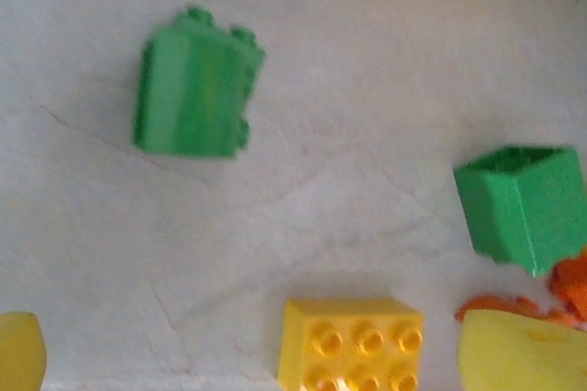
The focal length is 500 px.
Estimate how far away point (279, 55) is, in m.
0.182
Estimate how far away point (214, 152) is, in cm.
13.4
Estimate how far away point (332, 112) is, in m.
0.189
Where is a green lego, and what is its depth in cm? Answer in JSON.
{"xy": [523, 195], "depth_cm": 17.9}
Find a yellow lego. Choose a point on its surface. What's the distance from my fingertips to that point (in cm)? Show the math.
Where the fingertips would meet: pixel (250, 338), depth ≈ 9.3 cm
Yellow lego: pixel (350, 350), depth ≈ 17.2 cm
Ahead = object depth − fingertip depth = 17.2 − 9.3 = 7.9 cm
Right of the fingertips ≈ 3.5 cm
Down from the fingertips ≈ 3.4 cm
Distance = √(ahead² + right² + down²) = √(7.9² + 3.5² + 3.4²) = 9.3 cm
